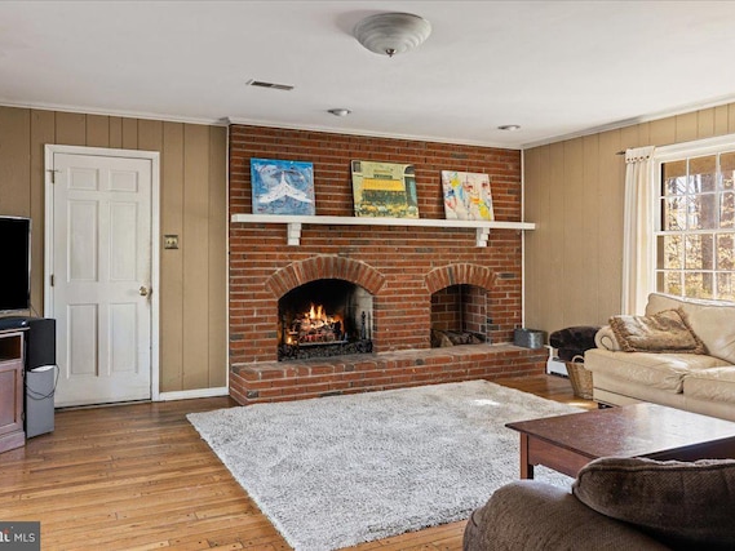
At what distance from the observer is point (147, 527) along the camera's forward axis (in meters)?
2.69

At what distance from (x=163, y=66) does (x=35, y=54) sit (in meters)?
0.70

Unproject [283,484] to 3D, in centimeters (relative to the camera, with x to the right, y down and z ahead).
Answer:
(-43, 106, 314)

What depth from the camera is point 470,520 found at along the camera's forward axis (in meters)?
1.42

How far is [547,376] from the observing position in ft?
20.0

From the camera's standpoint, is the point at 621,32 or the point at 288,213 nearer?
the point at 621,32

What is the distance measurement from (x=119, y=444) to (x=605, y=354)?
3415 millimetres

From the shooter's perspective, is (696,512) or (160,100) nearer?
(696,512)

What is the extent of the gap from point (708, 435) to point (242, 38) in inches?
115

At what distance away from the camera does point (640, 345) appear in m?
4.42

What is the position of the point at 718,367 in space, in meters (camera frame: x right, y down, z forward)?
(2.31, 0.60, 4.09)

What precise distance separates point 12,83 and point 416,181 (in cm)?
348

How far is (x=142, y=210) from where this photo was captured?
5.07m

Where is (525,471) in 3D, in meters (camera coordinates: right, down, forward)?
(0.66, 0.82, 2.60)

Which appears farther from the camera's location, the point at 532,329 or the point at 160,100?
the point at 532,329

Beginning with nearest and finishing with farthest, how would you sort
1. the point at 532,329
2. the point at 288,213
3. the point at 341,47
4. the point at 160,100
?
the point at 341,47
the point at 160,100
the point at 288,213
the point at 532,329

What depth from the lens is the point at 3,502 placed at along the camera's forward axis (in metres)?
2.98

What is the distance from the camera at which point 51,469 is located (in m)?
3.47

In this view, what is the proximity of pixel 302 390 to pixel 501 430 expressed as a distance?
1.75m

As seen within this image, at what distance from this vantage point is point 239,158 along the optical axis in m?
5.32

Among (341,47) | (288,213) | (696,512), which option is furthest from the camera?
(288,213)

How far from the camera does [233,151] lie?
5303 millimetres

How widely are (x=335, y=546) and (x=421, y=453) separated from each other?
1.22m
